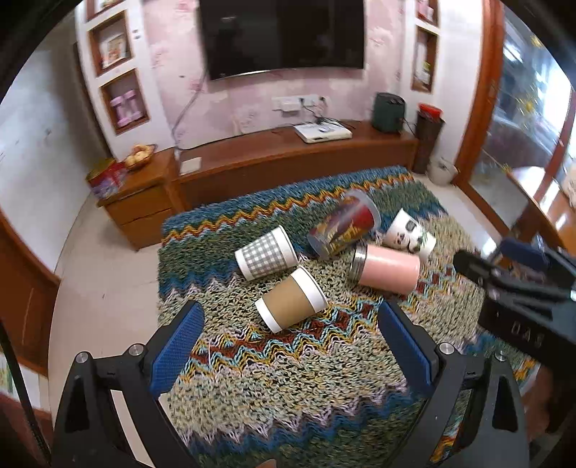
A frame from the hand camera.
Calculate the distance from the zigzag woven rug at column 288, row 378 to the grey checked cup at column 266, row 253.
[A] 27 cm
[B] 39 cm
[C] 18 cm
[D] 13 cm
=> C
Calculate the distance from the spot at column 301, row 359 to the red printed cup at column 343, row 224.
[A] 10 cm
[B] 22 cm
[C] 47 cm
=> B
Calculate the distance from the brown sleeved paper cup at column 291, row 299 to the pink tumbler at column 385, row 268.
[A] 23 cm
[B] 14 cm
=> B
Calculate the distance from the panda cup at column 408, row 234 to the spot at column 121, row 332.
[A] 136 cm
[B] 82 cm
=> A
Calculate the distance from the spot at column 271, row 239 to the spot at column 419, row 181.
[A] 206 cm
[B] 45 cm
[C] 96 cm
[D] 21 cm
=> B
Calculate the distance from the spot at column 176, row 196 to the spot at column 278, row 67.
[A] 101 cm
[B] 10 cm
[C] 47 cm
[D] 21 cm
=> A
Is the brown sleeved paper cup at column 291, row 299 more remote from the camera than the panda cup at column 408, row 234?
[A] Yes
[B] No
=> B
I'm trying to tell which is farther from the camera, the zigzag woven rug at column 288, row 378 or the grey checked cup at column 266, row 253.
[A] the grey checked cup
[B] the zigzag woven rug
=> A
